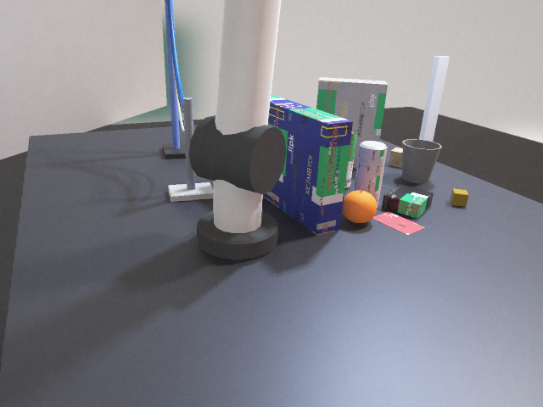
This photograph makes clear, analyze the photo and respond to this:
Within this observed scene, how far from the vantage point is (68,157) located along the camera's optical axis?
1096mm

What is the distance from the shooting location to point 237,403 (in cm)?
42.4

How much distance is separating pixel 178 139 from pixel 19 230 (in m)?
0.502

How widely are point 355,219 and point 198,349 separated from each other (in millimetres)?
407

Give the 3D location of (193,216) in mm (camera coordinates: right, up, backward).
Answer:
(-147, -25, -808)

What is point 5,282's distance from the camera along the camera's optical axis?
207.6 cm

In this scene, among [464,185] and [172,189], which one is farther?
[464,185]

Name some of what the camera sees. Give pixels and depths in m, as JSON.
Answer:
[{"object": "card", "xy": [398, 223], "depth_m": 0.816}, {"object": "cup", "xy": [418, 159], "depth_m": 0.995}, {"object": "block", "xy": [459, 197], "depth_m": 0.900}, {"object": "box", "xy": [311, 164], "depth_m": 0.735}]

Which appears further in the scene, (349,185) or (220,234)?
(349,185)

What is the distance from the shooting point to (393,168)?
1124 millimetres

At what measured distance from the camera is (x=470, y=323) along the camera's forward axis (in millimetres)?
553

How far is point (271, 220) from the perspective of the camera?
0.729m

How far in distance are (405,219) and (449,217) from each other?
94 mm

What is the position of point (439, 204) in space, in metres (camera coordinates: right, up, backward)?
(0.360, -0.003, -0.911)

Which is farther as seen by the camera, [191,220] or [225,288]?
[191,220]

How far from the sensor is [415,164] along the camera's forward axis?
1003 mm

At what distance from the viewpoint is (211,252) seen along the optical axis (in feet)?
2.208

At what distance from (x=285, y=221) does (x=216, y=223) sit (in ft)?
0.531
